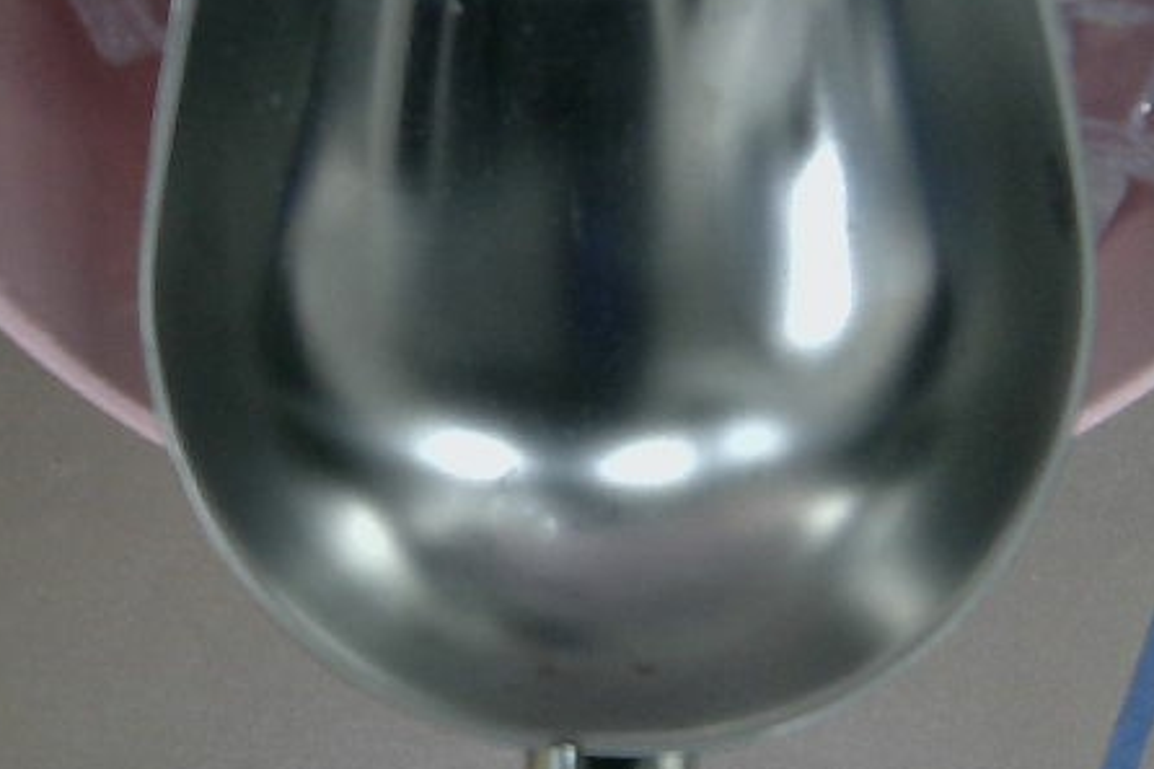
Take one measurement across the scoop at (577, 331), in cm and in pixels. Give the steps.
True span ~ 10.8 cm
Edges: (148, 331), (1082, 331)
Span in the image = 1082 - 148 = 934 px
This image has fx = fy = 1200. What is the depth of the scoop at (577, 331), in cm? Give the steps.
Distance from the camera = focal length * true span / span in the image = 1200 * 10.8 / 934 = 13.9 cm
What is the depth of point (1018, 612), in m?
0.278
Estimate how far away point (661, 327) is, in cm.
14.5
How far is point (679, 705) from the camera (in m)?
0.122
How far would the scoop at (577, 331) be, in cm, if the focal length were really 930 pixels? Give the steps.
Distance from the camera = focal length * true span / span in the image = 930 * 10.8 / 934 = 10.8 cm
